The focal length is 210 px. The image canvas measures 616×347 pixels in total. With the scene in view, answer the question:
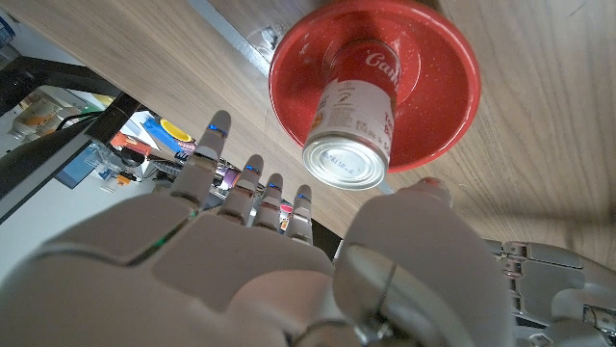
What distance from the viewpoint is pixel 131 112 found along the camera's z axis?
0.41m

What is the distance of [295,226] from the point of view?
13.2cm

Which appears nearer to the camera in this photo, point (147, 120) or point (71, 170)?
point (147, 120)

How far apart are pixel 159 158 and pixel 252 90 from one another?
0.90 metres

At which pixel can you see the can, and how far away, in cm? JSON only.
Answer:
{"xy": [357, 121], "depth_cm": 13.6}

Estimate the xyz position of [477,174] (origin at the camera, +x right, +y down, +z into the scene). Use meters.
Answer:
(0.220, -0.004, 0.269)

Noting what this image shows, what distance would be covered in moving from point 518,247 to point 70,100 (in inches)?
45.47

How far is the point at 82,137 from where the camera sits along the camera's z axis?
0.46 m

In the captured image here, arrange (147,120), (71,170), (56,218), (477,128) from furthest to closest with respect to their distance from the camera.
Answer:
(56,218)
(71,170)
(147,120)
(477,128)

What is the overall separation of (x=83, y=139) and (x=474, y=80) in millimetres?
664

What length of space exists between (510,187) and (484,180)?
0.03m

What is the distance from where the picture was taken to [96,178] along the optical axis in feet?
5.23

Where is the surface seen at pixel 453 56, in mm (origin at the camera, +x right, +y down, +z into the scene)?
(90, -68, 129)

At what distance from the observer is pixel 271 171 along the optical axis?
17.11 inches

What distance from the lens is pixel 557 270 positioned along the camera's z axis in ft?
0.82

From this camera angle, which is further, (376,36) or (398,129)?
(398,129)

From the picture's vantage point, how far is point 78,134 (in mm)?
451

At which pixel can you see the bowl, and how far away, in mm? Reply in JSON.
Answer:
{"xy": [445, 87], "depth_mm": 166}

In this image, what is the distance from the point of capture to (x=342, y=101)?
0.15 metres
